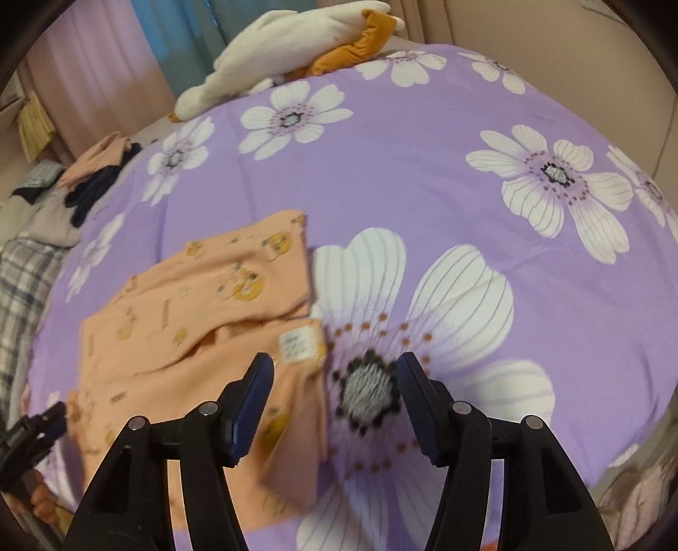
Guess how far point column 313, row 424 is from the lens. Tell me briefly.
The camera is 13.7 cm from point column 313, row 424.
Measure the straight-line distance from the white care label located at column 299, row 345 to point column 365, row 277. Tell me briefly. (Use unknown if it's out of view.)
I'd say 7.2 cm.
Estimate how far from the lens point column 234, row 312 is. Tell me briefly.
Roughly 17.9 cm from the viewpoint.
